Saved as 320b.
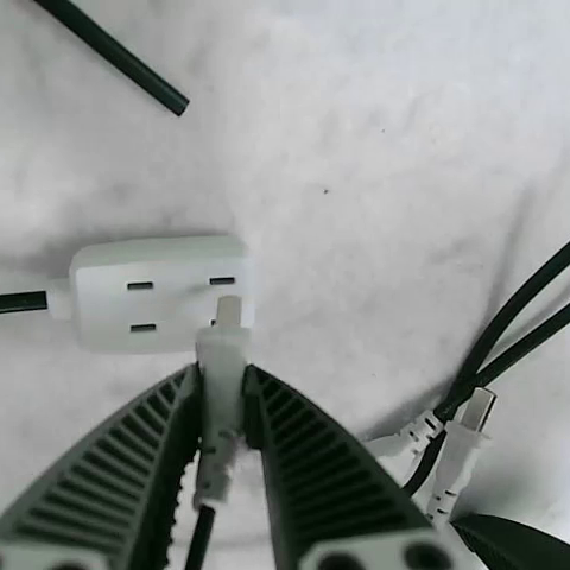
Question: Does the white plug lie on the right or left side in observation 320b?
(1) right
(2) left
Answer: 2

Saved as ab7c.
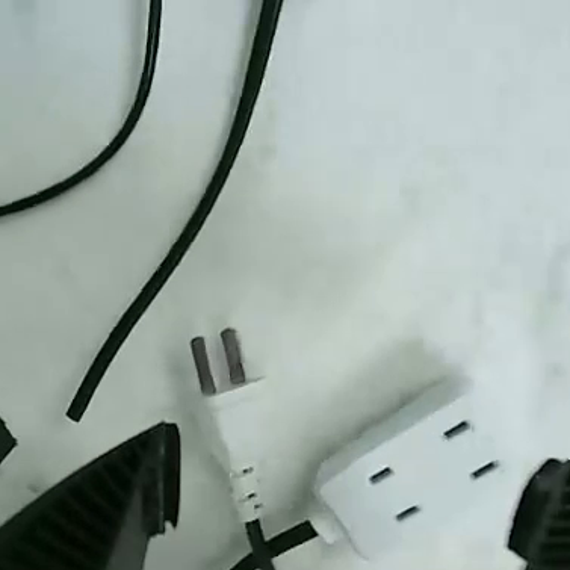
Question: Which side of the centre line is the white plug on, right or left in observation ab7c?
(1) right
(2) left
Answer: 1

